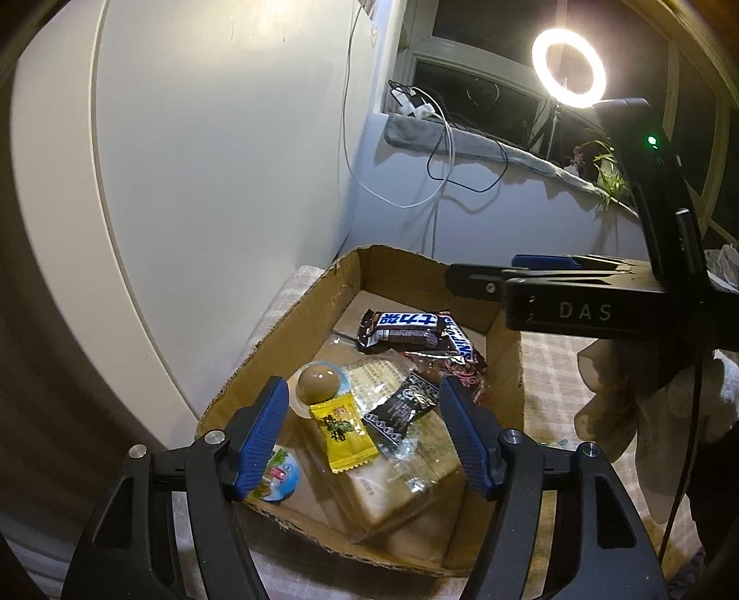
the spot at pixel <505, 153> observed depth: 52.7 centimetres
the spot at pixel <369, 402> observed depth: 17.6 centimetres
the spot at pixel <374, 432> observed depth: 15.4 centimetres
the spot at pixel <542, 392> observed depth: 24.4 centimetres
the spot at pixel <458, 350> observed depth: 24.1 centimetres
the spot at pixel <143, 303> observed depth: 11.5 centimetres
